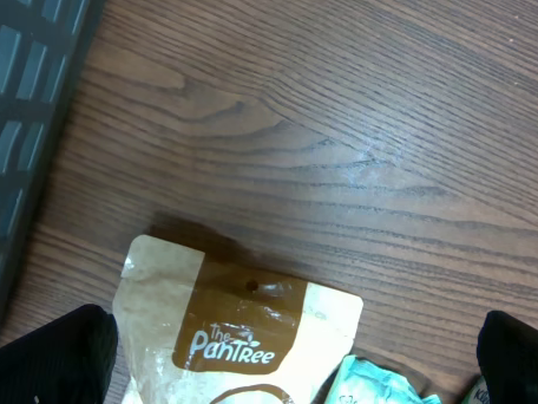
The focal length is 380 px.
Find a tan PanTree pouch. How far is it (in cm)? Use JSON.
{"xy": [237, 332], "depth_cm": 22.7}
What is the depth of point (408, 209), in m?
0.260
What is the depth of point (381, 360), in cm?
27.0
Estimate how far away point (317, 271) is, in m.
0.261
